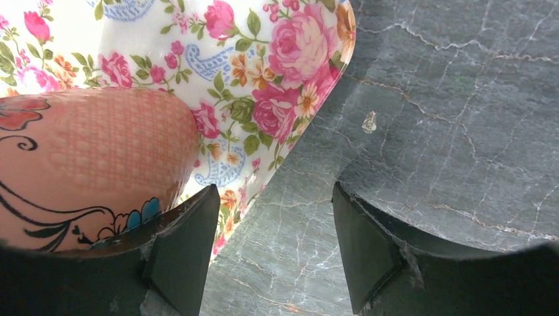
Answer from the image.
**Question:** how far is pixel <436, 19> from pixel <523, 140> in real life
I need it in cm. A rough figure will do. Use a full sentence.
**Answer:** The distance from pixel <523, 140> to pixel <436, 19> is 6 cm.

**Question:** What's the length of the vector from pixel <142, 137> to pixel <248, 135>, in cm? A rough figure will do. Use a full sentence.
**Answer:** The real-world distance between pixel <142, 137> and pixel <248, 135> is approximately 5 cm.

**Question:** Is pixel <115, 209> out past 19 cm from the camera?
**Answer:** No.

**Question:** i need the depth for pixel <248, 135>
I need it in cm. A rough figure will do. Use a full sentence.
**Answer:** Pixel <248, 135> is at a depth of 15 cm.

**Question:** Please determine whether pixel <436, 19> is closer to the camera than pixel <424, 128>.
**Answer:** Yes.

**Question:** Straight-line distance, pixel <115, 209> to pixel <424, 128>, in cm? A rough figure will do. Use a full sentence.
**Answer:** Taking depth into account, pixel <115, 209> and pixel <424, 128> are 12 cm apart.

